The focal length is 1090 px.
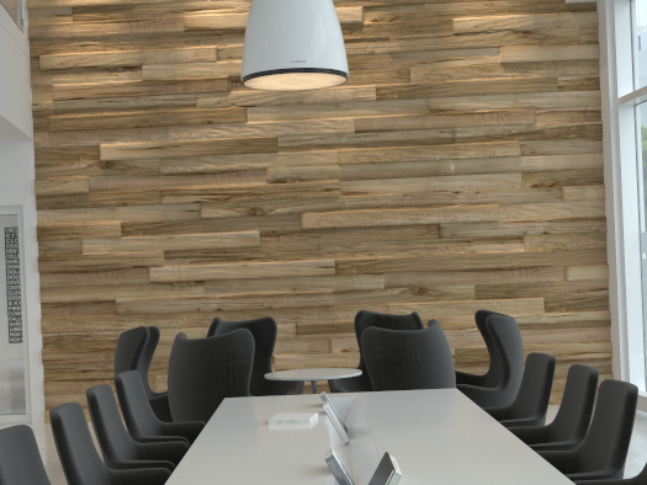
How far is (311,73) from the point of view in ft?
28.2

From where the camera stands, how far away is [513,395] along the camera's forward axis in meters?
8.68

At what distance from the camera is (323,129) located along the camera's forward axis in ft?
38.8

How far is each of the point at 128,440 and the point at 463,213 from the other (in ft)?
21.4

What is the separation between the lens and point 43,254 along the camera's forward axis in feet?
39.0

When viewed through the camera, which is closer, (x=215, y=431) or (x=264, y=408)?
(x=215, y=431)

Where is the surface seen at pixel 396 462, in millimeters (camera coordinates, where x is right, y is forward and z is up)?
(270, 4050, -819)

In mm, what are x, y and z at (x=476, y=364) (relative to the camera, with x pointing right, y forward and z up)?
(1640, 11727, -1318)

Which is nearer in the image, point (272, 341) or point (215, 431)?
point (215, 431)

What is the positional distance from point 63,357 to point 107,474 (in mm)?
6971

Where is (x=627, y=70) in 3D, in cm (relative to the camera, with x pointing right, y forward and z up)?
(316, 1146, 178)

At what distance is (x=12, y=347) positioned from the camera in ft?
39.4

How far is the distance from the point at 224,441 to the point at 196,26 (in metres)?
7.50

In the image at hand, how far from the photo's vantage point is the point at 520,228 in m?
11.7

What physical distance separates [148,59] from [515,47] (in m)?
3.95

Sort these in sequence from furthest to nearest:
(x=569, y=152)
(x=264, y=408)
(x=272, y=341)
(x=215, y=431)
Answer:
(x=569, y=152), (x=272, y=341), (x=264, y=408), (x=215, y=431)

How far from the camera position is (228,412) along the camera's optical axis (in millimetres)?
6248

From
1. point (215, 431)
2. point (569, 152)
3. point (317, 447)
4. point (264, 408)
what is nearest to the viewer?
point (317, 447)

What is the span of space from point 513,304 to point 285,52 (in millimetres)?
4471

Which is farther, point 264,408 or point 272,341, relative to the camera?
point 272,341

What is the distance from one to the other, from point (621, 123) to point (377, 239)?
9.21ft

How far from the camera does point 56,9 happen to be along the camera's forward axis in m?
11.9

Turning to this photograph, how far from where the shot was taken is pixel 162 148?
38.9 ft
